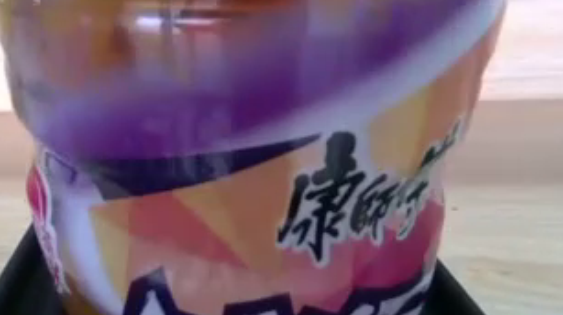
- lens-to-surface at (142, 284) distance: 7 cm.
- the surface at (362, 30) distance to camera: 6 cm.
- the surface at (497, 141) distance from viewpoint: 45 cm.
